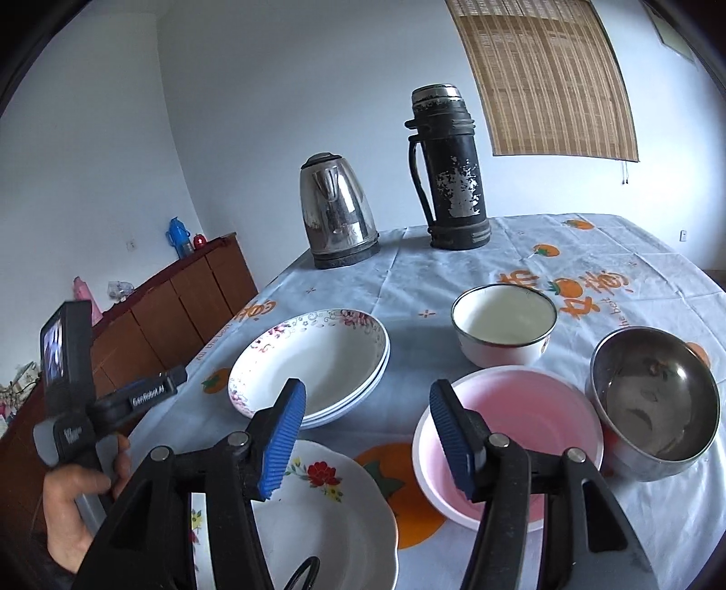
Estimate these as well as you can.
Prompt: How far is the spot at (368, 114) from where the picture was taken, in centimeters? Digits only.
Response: 147

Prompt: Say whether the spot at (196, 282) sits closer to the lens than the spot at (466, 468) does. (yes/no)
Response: no

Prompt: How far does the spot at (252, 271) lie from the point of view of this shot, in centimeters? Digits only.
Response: 245

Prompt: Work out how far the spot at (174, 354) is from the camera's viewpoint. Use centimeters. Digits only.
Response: 164

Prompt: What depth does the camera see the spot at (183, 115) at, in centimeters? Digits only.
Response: 169

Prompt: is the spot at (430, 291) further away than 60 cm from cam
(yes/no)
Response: no

